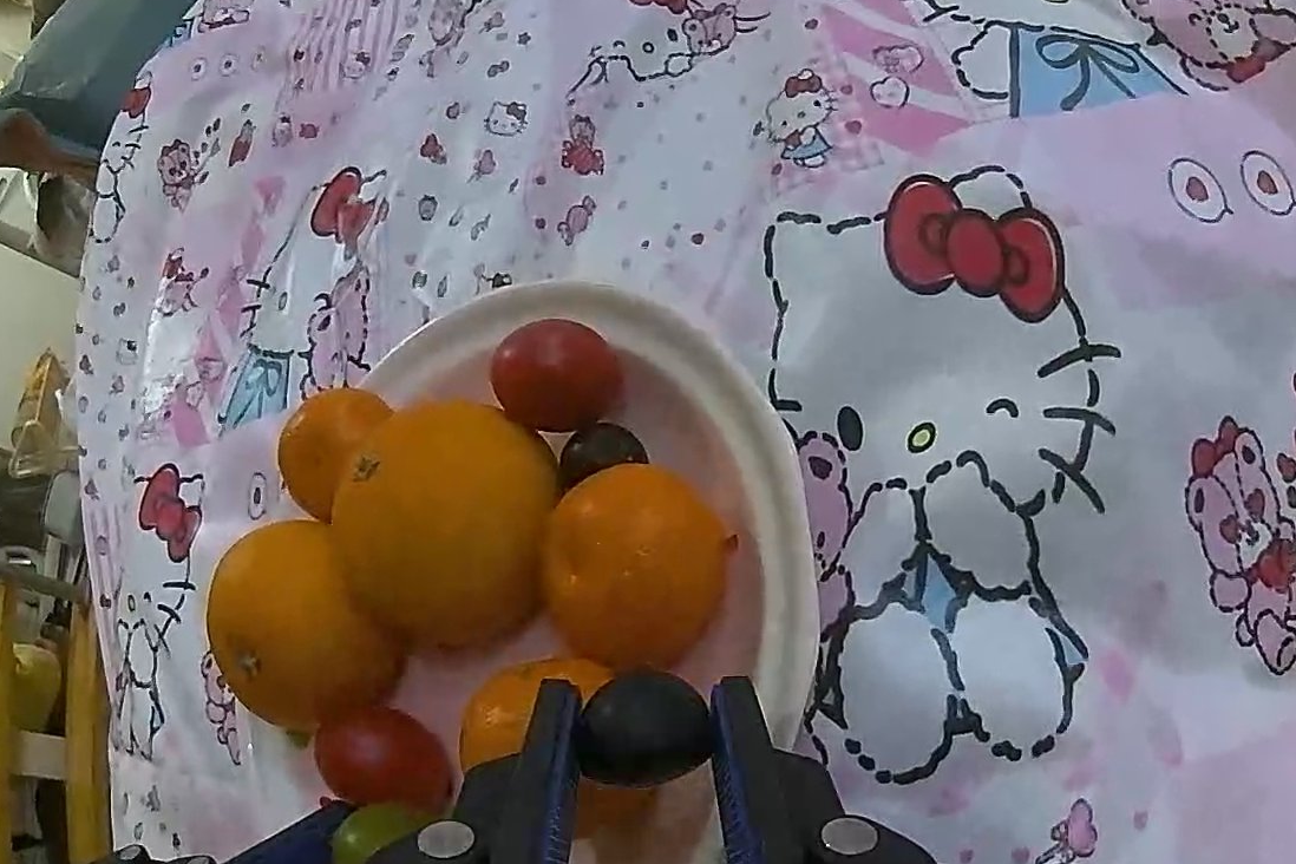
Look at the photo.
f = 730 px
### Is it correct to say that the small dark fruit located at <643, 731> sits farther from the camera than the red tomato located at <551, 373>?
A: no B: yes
A: no

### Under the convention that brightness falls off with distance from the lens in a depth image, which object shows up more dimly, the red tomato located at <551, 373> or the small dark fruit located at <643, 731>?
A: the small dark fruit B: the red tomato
B: the red tomato

